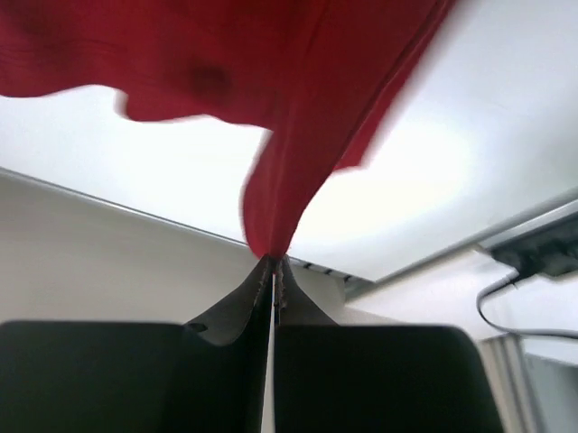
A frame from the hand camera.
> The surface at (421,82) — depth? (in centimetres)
about 18.3 centimetres
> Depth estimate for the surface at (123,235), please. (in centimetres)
about 34.5 centimetres
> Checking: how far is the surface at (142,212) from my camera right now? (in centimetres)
about 30.9 centimetres
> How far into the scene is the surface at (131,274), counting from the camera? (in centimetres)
about 33.9 centimetres
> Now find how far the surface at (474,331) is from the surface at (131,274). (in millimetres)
about 478 millimetres
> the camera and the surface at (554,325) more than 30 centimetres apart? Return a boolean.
true
